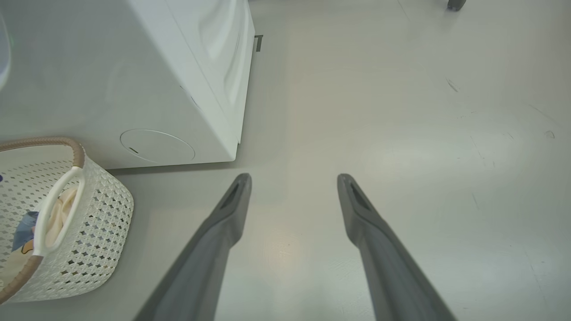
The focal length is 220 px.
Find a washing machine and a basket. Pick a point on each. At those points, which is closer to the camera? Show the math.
Washing machine: pixel (126, 69), depth ≈ 22.9 cm
Basket: pixel (46, 165), depth ≈ 37.3 cm
Compare the depths: 22.9 < 37.3
Closer to the camera: washing machine
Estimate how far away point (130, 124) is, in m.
0.307
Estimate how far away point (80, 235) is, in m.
0.291
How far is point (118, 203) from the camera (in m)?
0.366
